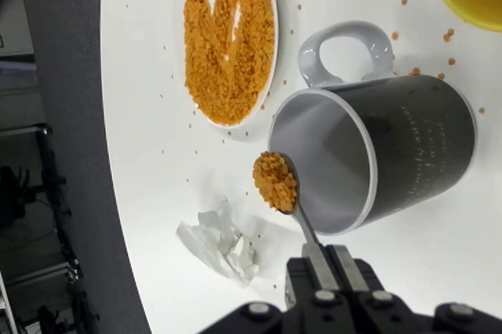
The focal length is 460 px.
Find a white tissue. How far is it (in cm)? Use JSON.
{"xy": [216, 242], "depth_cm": 55.4}
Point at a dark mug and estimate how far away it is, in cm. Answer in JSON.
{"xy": [375, 135], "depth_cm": 24.1}
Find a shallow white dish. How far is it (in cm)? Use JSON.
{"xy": [179, 51], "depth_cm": 55.9}
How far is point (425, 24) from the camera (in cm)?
30.1
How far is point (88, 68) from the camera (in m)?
3.010
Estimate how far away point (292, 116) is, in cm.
29.5
